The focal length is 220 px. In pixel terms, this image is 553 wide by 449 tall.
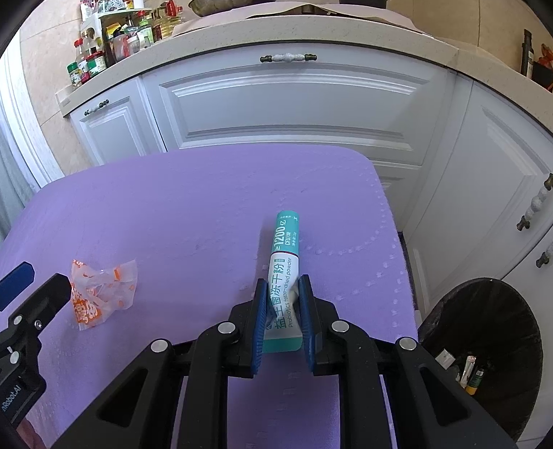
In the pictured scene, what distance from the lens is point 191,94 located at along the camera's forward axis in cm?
46.2

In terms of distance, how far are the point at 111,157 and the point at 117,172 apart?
0.527 metres

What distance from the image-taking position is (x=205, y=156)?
0.790 feet

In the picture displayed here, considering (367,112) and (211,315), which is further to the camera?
(367,112)

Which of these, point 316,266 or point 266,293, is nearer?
point 266,293

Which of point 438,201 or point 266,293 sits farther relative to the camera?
point 438,201

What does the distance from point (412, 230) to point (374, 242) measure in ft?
2.207

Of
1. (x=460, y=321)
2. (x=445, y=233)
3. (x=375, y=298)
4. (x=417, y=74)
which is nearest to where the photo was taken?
(x=375, y=298)

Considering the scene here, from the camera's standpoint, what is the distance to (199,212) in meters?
0.180

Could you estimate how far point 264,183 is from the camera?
19.6 cm

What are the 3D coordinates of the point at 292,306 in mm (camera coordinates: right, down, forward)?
(8, 41, 106)

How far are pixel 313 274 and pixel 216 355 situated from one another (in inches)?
3.37

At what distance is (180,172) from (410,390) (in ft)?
0.840

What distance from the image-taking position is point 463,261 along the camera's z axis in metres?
0.374

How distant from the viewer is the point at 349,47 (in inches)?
13.25

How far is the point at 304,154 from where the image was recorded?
226 millimetres

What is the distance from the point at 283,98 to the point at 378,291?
18.88 inches

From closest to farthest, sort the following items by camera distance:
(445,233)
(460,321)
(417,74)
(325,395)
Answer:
(325,395)
(460,321)
(417,74)
(445,233)

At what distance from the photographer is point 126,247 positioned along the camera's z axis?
161 mm

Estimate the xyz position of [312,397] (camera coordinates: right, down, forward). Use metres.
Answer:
(0.017, 0.087, 0.085)

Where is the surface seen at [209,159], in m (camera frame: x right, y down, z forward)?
(-0.076, -0.073, 0.235)

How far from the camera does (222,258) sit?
148 millimetres

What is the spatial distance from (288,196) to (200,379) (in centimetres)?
15.3
